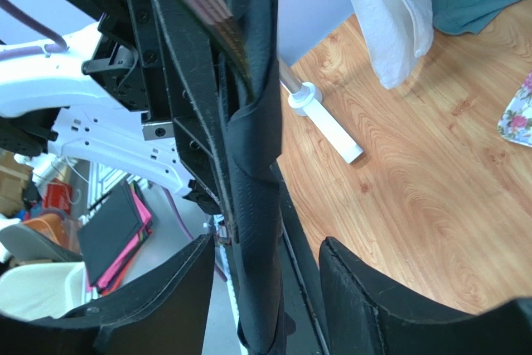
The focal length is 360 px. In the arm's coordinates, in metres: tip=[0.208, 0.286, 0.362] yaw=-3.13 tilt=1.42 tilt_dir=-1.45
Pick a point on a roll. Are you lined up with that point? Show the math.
Roll: at (257, 209)
Where the gripper would land if it went straight down: (447, 338)
Offset right in the picture ~ 0.001 m
Offset up in the picture ~ 0.011 m
Picture right, in the arm's axes = (cos(yaw), sin(yaw)) = (cos(-3.13), sin(-3.13)) = (-1.000, -0.012)
Picture up, in the arm's axes = (-sin(yaw), cos(yaw)) = (0.012, -1.000)
Move = offset right * picture right + offset up * picture up = 0.001 * (-1.000, -0.012) + 0.011 * (0.012, -1.000) = (-0.001, -0.011) m
New position = tip + move = (0.208, 0.286) + (-0.001, -0.011) = (0.207, 0.275) m
Distance to move = sqrt((-0.001)**2 + (-0.011)**2) = 0.011 m
Lined up (within 0.02 m)? 0.011 < 0.02, so yes
